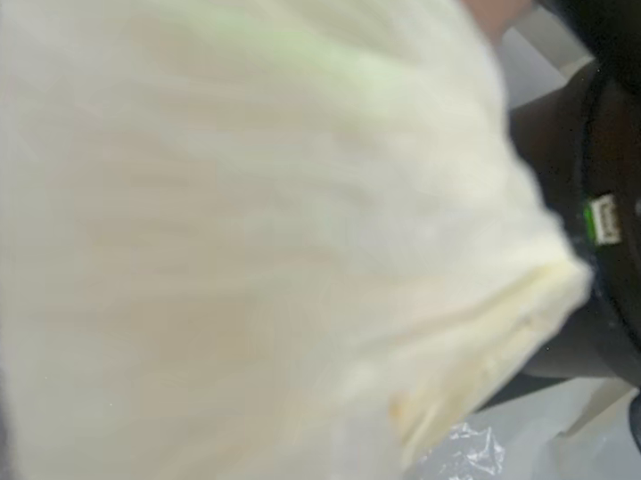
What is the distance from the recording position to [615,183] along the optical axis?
89 mm

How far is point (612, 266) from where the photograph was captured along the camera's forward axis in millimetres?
91

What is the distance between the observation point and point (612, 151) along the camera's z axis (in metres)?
0.09

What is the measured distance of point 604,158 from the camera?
3.60 inches

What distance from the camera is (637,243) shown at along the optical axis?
8.7 centimetres
